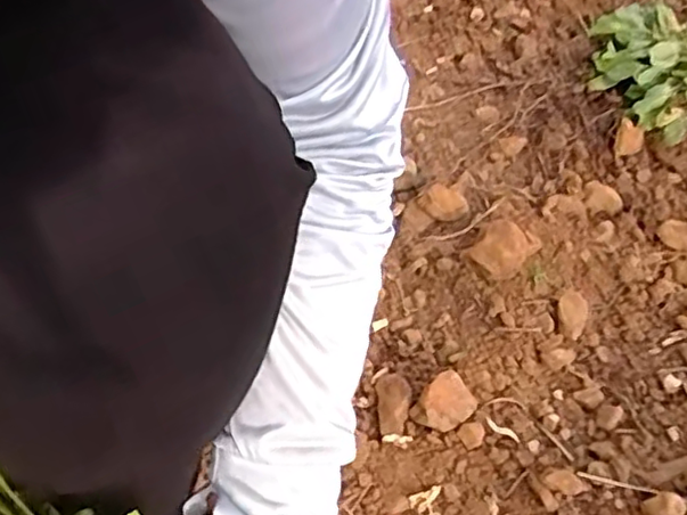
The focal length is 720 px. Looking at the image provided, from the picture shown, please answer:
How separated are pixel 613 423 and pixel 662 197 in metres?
0.294

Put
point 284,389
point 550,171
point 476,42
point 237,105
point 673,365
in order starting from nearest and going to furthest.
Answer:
1. point 237,105
2. point 284,389
3. point 673,365
4. point 550,171
5. point 476,42

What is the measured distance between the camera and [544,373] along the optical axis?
0.698 meters

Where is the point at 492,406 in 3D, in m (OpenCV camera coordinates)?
(0.137, 0.137, 0.665)

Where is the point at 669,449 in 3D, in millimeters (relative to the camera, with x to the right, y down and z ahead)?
(272, 160, 603)

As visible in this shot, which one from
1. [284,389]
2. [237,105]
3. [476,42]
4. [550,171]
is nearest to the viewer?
[237,105]

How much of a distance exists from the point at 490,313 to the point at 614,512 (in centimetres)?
23.3

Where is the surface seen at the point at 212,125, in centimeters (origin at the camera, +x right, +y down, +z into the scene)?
(-4.2, -4.2, 23.1)

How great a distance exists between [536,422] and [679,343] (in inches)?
7.10

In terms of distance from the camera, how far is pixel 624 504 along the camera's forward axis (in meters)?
0.566

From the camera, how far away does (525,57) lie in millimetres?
942

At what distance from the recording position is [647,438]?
61.2 cm

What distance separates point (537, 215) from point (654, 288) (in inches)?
5.53

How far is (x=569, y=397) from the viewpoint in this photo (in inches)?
26.62

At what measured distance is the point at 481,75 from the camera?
96.4 cm

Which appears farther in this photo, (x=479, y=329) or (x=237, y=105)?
(x=479, y=329)

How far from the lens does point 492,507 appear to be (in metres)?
0.614

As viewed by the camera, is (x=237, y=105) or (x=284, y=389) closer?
(x=237, y=105)

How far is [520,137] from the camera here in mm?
880

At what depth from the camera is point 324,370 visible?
34.4cm

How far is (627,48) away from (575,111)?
0.299 feet

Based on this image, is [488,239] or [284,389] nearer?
[284,389]

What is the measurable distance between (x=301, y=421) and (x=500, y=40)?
2.548 feet
